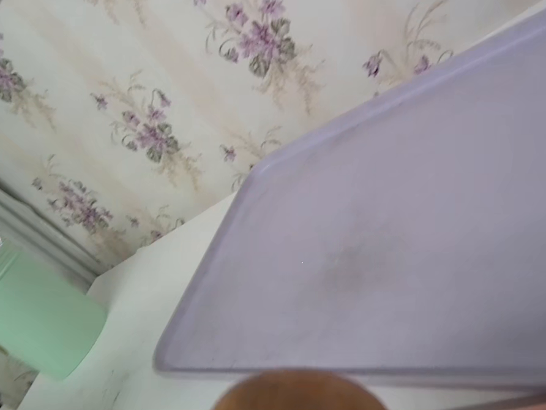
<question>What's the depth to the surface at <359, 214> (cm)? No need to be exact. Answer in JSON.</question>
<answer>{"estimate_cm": 32}</answer>
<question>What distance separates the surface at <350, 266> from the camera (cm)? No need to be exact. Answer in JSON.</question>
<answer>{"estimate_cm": 29}</answer>
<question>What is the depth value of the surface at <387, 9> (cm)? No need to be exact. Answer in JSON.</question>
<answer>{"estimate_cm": 41}</answer>
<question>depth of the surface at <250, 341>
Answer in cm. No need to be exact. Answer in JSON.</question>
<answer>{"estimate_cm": 31}</answer>
